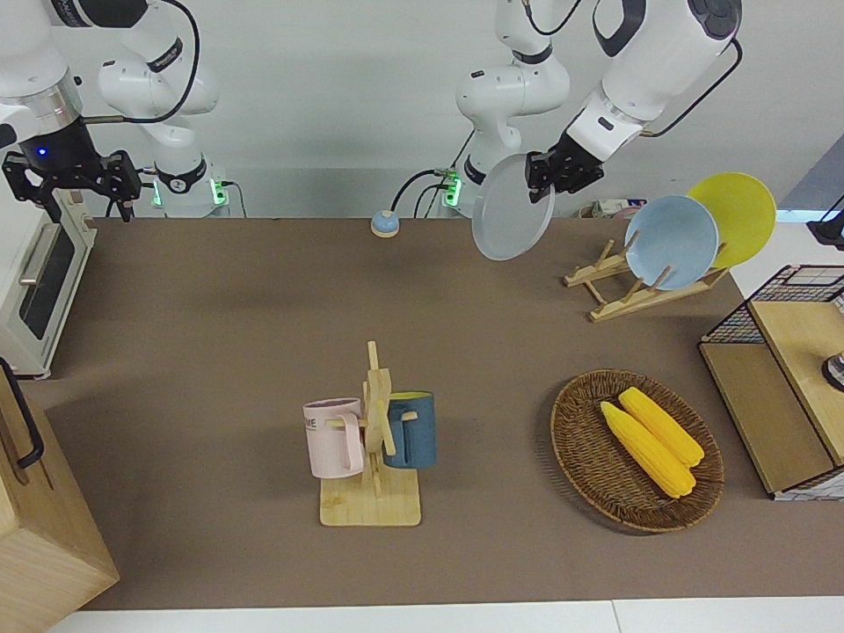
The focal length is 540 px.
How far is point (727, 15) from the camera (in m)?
0.59
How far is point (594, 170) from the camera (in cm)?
84.0
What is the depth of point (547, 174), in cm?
84.3
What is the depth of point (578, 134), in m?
0.70
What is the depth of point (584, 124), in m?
0.69
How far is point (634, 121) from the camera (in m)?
0.69
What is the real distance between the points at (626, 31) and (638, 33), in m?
0.02
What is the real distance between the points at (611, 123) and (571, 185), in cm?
17.2
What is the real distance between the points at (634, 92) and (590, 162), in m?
0.12
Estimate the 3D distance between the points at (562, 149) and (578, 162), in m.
0.03
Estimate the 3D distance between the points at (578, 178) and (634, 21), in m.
0.25
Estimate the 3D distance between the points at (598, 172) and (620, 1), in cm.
24.8
